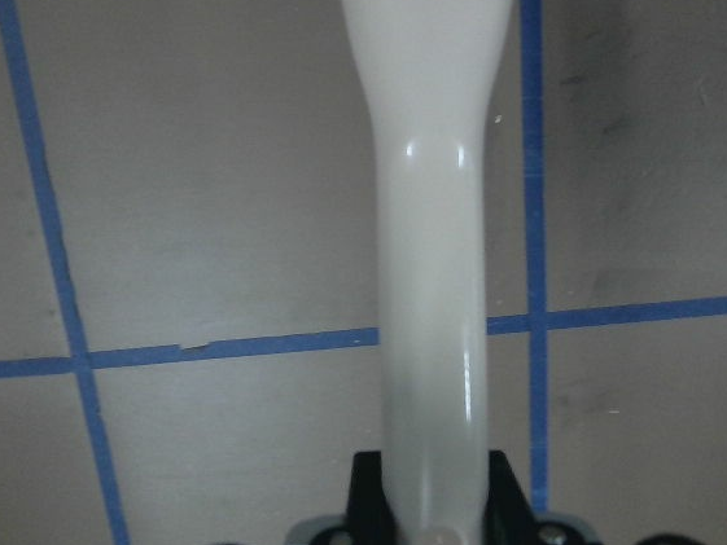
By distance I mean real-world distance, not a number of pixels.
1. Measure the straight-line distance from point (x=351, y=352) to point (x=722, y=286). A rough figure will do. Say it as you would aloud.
twenty centimetres
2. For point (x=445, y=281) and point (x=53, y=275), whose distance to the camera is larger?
point (x=53, y=275)
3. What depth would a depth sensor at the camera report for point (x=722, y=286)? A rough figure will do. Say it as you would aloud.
thirty-one centimetres
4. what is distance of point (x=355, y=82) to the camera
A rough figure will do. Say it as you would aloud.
twenty-eight centimetres
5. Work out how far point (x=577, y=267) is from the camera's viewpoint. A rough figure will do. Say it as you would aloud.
thirty-one centimetres
